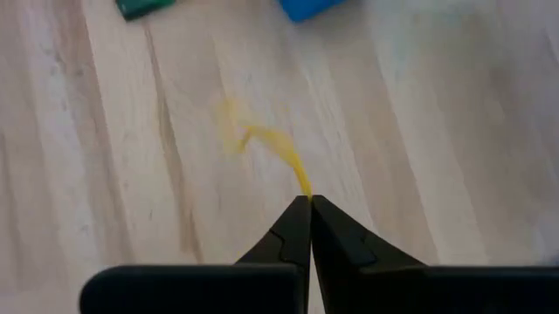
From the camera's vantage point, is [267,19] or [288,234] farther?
[267,19]

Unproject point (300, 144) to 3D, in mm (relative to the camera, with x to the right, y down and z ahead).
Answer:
(16, -11, 235)

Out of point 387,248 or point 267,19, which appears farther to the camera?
point 267,19

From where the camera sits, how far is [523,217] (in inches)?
9.97

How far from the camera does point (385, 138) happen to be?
0.807ft

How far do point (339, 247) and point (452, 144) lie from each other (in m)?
0.24

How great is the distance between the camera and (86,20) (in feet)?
0.74

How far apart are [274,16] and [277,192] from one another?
0.15m

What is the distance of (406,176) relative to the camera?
244 mm

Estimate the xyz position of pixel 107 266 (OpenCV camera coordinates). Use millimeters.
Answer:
(-127, 79, 205)

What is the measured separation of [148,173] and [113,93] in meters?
0.07

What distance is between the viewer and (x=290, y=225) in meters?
0.08

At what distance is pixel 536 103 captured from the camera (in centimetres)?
27.1

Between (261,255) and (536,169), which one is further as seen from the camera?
(536,169)

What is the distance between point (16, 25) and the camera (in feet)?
0.71

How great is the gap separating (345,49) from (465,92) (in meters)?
0.12

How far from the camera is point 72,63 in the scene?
21.9 cm
